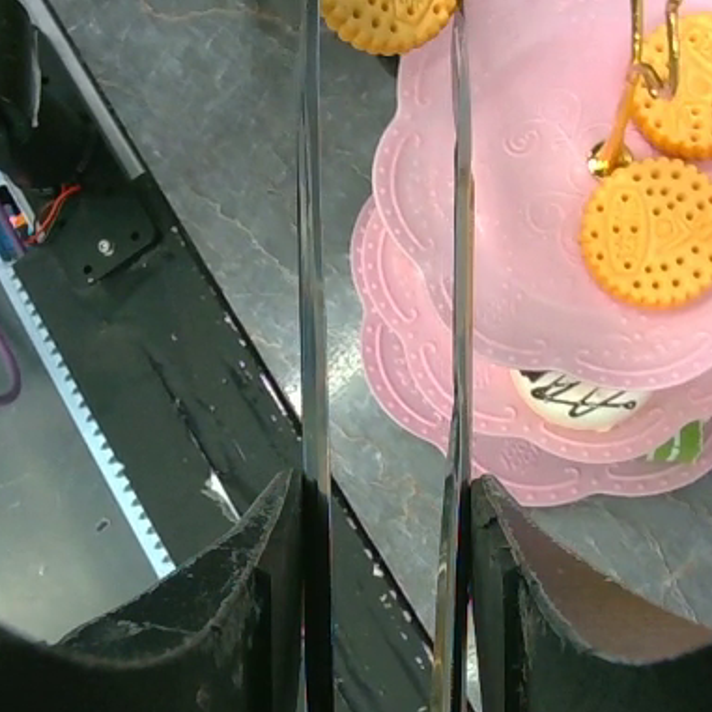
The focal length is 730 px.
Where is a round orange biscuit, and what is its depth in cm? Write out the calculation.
Position in the image: (656, 232)
Opposite edges: (634, 304), (681, 162)
Size in the image = √((681 − 634)² + (304 − 162)²) = 150 px
True size ≈ 4.7 cm
Distance from the camera = focal length × true size ÷ size in the image = 730 × 4.7 ÷ 150 = 22.9 cm
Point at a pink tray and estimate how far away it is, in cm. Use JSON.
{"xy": [554, 17], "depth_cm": 24.8}
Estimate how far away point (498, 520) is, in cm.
11.4
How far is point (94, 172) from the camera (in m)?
0.504
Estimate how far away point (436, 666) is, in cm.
42.9
